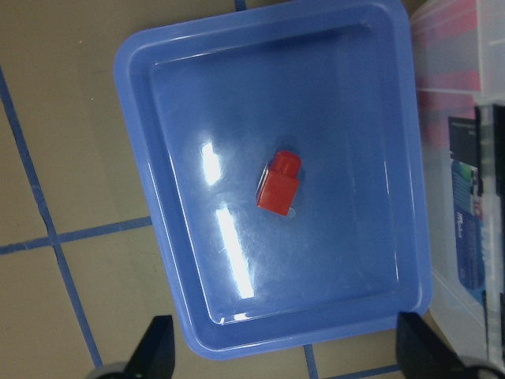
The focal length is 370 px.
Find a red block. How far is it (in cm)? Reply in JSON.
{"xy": [279, 183], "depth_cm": 34.1}
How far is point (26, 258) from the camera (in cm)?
38.6
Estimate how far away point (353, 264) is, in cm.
39.4
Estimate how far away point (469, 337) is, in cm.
29.4
